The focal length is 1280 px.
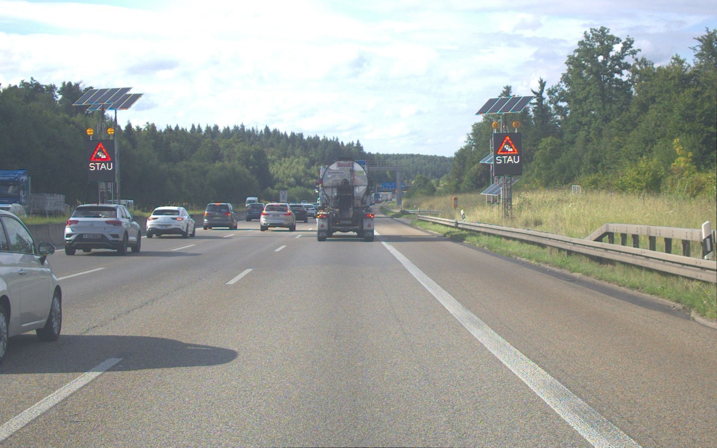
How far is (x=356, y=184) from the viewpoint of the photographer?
5445cm

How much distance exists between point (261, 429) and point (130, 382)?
292 centimetres

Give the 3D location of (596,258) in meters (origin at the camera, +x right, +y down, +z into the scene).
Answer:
(5.69, 0.92, 30.23)

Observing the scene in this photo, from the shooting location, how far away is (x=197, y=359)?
13.1 meters

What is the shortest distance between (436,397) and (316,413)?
1.29 metres

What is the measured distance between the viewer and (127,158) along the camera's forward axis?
62203 millimetres

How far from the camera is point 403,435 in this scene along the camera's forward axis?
28.6 ft

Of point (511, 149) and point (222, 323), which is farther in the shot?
point (511, 149)

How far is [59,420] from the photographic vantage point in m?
9.38

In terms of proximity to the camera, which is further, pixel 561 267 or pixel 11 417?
pixel 561 267

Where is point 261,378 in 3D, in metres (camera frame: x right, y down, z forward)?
(-0.85, 1.43, 11.60)

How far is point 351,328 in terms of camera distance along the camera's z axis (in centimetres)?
1661

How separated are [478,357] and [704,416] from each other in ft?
13.5

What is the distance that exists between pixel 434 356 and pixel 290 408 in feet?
13.0

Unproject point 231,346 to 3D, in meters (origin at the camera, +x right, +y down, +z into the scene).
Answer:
(-1.41, 1.43, 14.46)

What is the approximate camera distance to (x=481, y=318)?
59.9 ft

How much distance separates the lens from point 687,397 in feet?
34.5

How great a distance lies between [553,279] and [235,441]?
2001 cm

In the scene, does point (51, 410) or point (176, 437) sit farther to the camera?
point (51, 410)

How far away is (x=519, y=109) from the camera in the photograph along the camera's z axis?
62.0 meters

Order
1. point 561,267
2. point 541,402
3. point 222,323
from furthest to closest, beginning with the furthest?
1. point 561,267
2. point 222,323
3. point 541,402

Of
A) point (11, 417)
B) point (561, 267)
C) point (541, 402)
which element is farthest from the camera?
point (561, 267)

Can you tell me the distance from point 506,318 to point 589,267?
11.6m
